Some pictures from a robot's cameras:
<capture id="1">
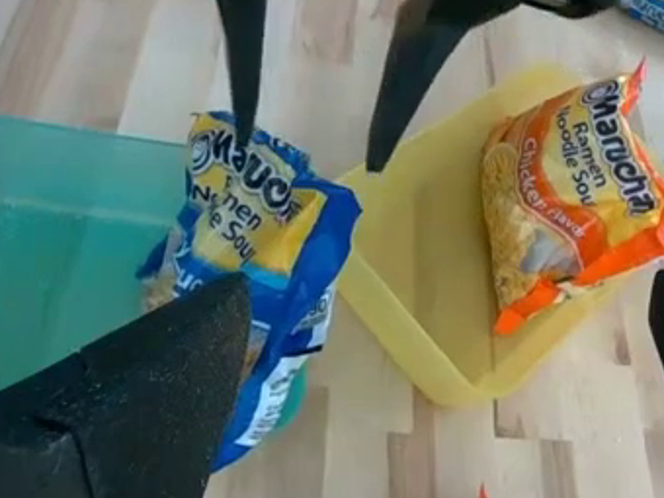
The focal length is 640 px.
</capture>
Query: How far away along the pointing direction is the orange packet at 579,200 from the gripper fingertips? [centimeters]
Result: Depth-wise, along the approach, the orange packet at 579,200 lies in front of the fingers by 21.1 cm.
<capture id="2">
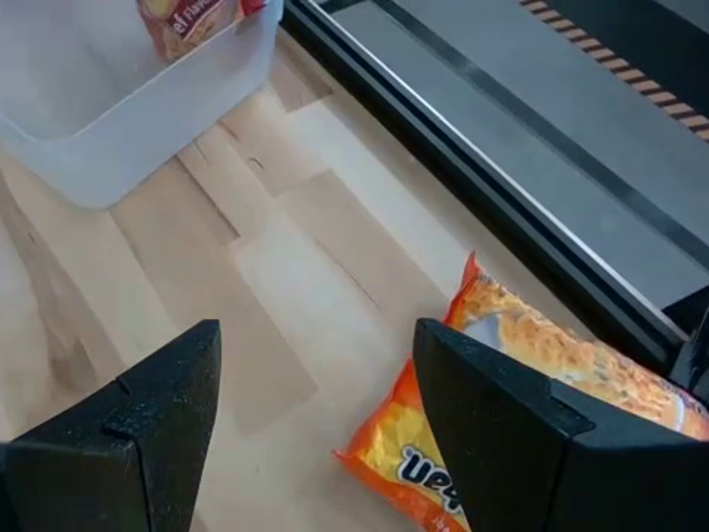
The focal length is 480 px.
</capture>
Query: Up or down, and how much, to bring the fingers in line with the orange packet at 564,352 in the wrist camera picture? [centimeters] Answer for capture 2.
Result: In the end effector frame, the vertical misalignment between the approach axis and the orange packet at 564,352 is 5.0 cm down.
